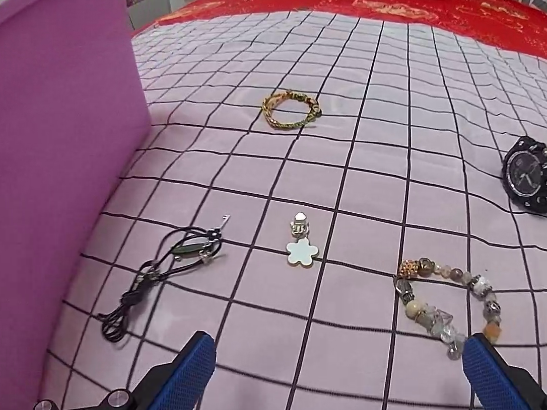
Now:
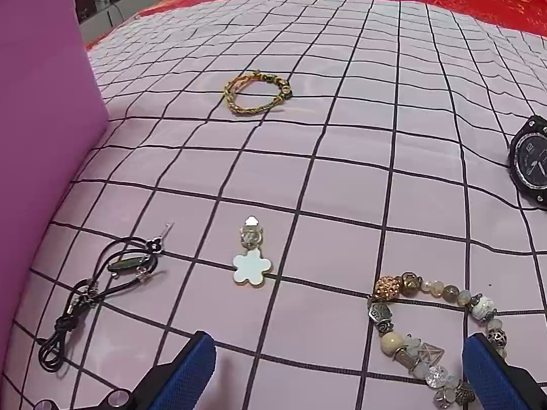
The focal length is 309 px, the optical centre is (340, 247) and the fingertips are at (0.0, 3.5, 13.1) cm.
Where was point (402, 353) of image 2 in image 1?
[422, 315]
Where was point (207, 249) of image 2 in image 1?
[262, 238]
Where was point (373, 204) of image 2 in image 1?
[395, 206]
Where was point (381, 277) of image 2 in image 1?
[403, 260]
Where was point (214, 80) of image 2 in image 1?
[249, 95]
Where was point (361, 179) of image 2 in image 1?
[385, 186]
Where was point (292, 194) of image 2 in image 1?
[331, 197]
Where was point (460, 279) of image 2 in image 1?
[463, 264]
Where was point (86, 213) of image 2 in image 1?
[142, 205]
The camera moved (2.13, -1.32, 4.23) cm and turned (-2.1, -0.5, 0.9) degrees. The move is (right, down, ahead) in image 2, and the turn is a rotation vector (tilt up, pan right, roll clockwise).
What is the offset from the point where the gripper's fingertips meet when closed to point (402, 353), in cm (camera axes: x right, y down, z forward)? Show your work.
In image 1: (422, 315)
Lens distortion: small
Corrected for the turn = (422, 315) rotated by (2.1, 0.5, -0.9) degrees = (425, 302)
Shift in y = 302 − 353 = -51 px
Pixels from centre = 302 − 247 = 55 px
Depth = (focal length × move down − pixels from centre × move ahead) ÷ shift = (309 × (-1.32) − 55 × 4.23) ÷ (-51) = (-407.88 − 232.65) ÷ (-51) = -640.53 ÷ (-51) = 12.6 cm
Right of the camera ≈ 2.7 cm
Down from the camera ≈ 4.5 cm
From the fingertips = (right, down, depth) − fingertips = (2.7, 4.5, 12.6) − (0.0, 3.5, 13.1) = (2.7, 1.0, -0.5) cm
Between the fingers? maybe
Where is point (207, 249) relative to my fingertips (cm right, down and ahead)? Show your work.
In image 1: (262, 238)
Lens distortion: too large to triangulate
Depth ≈ 14.9 cm
Right of the camera ≈ -6.8 cm
Down from the camera ≈ 0.1 cm
From the fingertips = (right, down, depth) − fingertips = (-6.8, 0.1, 14.9) − (0.0, 3.5, 13.1) = (-6.8, -3.4, 1.8) cm
Between the fingers? no
